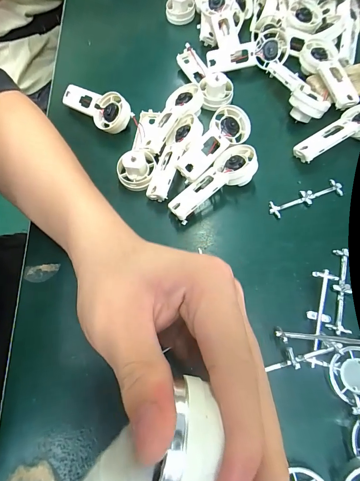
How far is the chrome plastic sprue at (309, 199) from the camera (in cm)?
27.2
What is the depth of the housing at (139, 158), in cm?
29.6
